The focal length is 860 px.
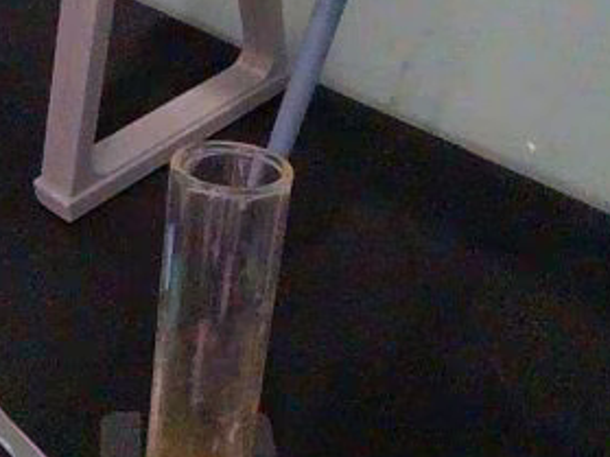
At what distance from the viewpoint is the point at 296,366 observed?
338 mm

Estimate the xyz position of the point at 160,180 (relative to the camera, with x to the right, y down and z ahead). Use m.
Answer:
(-0.070, -0.023, 0.413)

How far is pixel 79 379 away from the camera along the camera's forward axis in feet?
1.047

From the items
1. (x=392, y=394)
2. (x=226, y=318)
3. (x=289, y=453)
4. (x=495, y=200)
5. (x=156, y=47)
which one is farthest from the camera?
(x=156, y=47)

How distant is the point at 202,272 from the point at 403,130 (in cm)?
35.4

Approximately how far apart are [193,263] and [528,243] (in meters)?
0.307

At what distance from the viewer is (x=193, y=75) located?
486 millimetres

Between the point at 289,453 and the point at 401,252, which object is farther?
the point at 401,252

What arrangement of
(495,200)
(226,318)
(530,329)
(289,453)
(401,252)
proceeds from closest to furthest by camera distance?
1. (226,318)
2. (289,453)
3. (530,329)
4. (401,252)
5. (495,200)

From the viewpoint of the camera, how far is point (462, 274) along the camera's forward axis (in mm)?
385

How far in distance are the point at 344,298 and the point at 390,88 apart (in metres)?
0.148

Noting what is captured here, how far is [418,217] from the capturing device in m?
0.410

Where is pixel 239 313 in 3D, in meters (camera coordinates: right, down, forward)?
(-0.009, 0.012, 0.122)

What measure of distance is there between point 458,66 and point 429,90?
2.2cm

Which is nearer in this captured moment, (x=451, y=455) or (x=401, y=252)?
(x=451, y=455)

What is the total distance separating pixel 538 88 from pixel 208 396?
0.328 metres

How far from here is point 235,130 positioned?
45.1 centimetres

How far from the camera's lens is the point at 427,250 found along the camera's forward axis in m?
0.394

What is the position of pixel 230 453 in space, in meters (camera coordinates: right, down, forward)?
(-0.012, 0.034, 0.134)

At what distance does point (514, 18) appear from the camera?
0.408 m

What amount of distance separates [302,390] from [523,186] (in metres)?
0.169

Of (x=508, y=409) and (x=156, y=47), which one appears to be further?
(x=156, y=47)

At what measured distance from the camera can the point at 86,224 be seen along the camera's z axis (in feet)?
1.260
